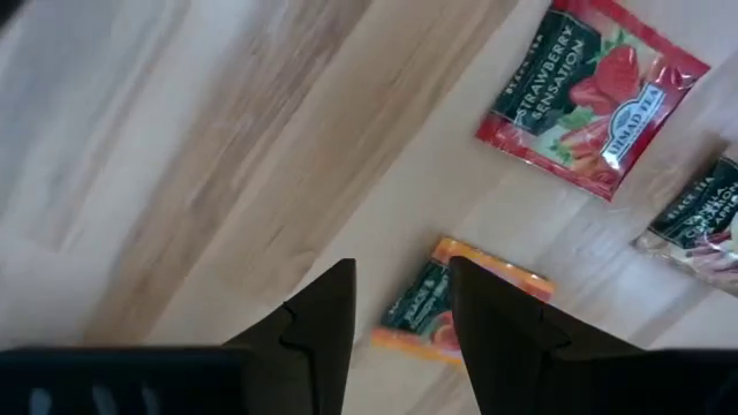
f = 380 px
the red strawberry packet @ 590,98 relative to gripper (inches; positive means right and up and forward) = (3, 2, 2)
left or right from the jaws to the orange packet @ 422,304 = right
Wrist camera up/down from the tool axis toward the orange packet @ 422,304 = down
